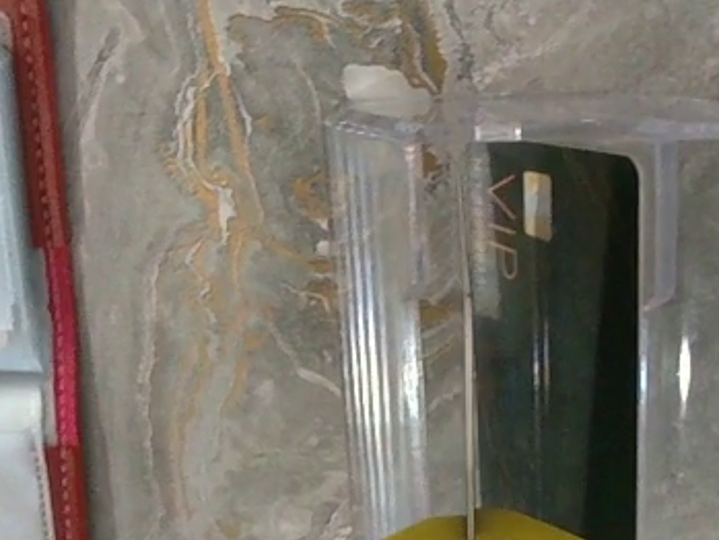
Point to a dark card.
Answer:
[557,343]

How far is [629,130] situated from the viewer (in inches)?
6.02

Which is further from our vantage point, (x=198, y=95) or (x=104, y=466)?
(x=104, y=466)

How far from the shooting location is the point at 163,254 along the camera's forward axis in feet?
0.555

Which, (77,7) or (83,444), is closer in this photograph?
(77,7)

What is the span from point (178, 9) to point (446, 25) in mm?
51

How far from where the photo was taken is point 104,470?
0.183 meters

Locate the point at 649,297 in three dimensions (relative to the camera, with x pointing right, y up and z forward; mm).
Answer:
(60, -6, 162)

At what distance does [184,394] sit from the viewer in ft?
0.580

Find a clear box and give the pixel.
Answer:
(382, 363)

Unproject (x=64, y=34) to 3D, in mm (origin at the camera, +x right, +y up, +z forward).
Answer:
(-56, 45, 160)

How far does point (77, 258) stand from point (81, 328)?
1.5cm

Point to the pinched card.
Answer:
[470,322]

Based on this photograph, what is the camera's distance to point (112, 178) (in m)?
0.166

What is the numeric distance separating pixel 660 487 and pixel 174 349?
11.0 centimetres

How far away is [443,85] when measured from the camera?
0.511 feet

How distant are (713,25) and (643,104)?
20mm

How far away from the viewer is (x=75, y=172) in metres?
0.167

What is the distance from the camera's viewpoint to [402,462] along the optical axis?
17.6cm
